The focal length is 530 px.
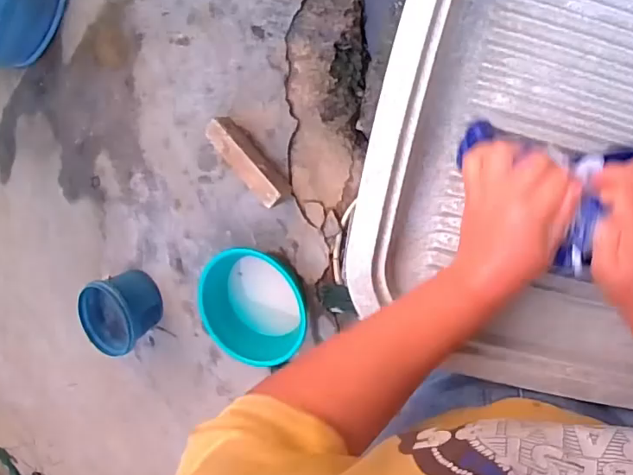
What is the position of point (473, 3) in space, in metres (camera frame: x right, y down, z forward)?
(0.138, -0.222, 0.453)

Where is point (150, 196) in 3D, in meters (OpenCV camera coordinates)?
(-0.541, -0.113, 1.643)

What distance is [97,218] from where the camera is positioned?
5.545 feet

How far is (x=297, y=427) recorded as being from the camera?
14.35 inches

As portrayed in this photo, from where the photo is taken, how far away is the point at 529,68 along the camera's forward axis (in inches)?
17.70

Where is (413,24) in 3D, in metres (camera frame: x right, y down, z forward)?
(0.075, -0.178, 0.417)

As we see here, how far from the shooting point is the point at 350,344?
422 mm

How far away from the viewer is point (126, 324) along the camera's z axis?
1.503 metres

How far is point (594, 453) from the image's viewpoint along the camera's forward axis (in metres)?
0.271

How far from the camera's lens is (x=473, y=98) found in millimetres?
471

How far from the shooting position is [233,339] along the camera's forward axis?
1.492 metres

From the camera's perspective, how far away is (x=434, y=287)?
444 millimetres

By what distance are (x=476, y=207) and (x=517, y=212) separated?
42mm
